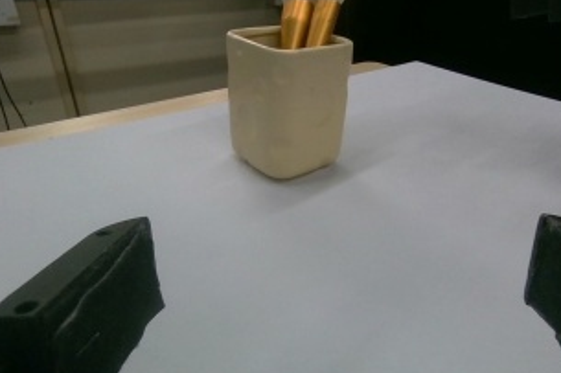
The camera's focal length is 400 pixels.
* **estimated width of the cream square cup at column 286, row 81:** 9.7 centimeters
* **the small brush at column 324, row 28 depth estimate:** 31.9 centimeters
